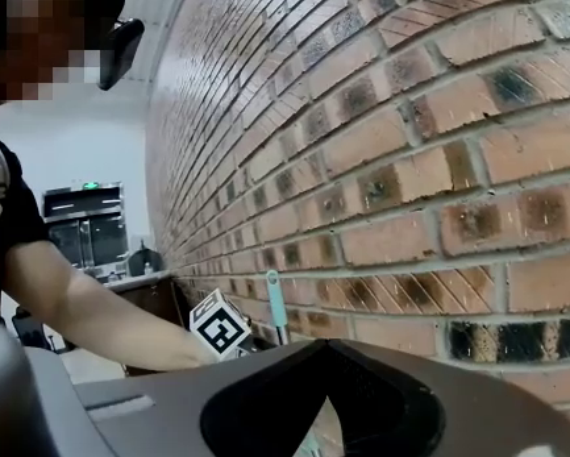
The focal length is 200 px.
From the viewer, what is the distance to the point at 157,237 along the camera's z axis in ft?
8.38

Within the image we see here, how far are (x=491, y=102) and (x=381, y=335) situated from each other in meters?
0.29

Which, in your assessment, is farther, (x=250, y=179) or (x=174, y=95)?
(x=174, y=95)

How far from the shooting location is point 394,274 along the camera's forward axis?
195 millimetres

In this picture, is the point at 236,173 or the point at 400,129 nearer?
the point at 400,129

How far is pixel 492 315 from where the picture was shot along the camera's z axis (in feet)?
0.36

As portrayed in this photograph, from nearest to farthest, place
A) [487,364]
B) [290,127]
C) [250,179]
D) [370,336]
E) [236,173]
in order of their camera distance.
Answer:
[487,364] < [370,336] < [290,127] < [250,179] < [236,173]

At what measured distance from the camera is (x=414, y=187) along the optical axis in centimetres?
17.0

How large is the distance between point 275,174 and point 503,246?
0.33 m

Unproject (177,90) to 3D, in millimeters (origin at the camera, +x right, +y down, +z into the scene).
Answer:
(-700, -850, 1082)

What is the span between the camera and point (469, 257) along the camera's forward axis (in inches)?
5.16

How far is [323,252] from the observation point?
0.915ft

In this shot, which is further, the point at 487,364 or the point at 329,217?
the point at 329,217

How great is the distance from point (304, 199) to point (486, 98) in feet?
0.83

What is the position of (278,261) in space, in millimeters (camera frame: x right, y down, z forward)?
(-13, 61, 371)

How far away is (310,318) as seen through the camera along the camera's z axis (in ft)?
1.05

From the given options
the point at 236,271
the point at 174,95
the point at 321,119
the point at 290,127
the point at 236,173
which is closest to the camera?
the point at 321,119

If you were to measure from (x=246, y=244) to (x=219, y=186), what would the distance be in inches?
8.14

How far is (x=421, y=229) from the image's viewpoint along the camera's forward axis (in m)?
0.17

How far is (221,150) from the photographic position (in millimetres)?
529

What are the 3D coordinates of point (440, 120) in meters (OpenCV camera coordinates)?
(0.141, -0.108, 0.141)

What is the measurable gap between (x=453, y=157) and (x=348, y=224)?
0.14m

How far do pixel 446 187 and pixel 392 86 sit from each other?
12.8cm
